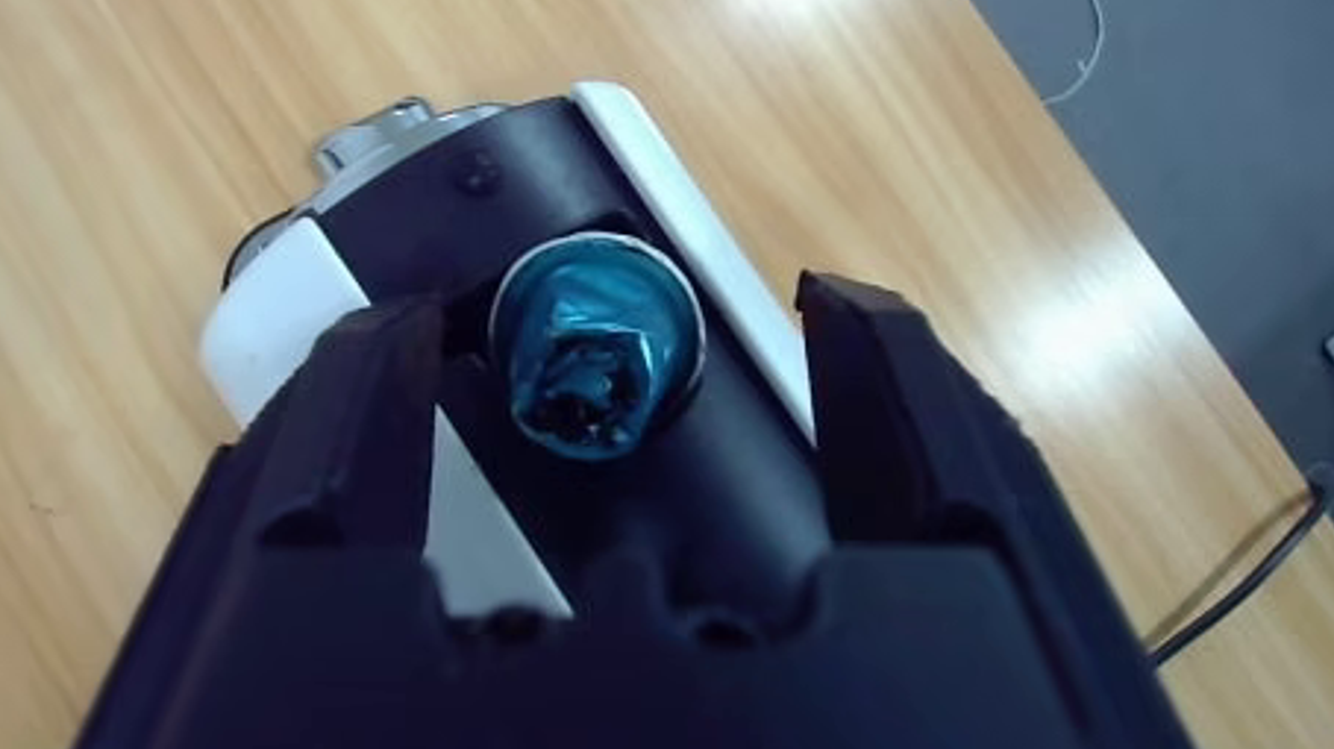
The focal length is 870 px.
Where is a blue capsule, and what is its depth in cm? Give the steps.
Position in the image: (589, 351)
Edges: (563, 240), (635, 448)
Apparent size = sqrt((635 - 563)^2 + (448 - 240)^2) = 220 px
Real size ≈ 3.4 cm
Distance = focal length * real size / apparent size = 870 * 3.4 / 220 = 13.4 cm
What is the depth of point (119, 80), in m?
0.343
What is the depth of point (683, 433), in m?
0.141
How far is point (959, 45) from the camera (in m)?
0.466
